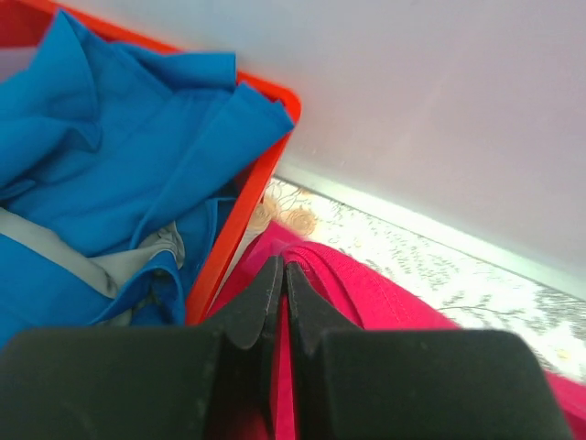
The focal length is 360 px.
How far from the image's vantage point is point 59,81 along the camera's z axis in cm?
24.2

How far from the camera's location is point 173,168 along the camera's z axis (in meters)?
0.261

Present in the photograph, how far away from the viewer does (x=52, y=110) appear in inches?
9.64

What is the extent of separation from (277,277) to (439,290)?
250 mm

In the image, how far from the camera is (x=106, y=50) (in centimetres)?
28.2

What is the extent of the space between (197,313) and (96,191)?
0.120m

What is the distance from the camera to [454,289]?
0.323 m

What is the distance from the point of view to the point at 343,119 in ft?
0.985

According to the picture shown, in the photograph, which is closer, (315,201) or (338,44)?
(338,44)

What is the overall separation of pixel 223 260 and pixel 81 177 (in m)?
0.129

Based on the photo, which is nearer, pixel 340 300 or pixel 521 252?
pixel 340 300

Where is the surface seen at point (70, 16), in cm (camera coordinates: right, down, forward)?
(-15.1, -14.5, 24.9)

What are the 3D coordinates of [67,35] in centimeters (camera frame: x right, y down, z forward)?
(-15.0, -12.9, 24.3)

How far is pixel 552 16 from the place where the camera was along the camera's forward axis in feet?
0.605

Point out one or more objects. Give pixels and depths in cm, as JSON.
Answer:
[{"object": "red plastic tray", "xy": [240, 204], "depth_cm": 25.5}]

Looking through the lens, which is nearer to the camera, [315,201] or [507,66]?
[507,66]

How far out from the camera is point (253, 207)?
256 mm

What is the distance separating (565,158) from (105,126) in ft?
1.128
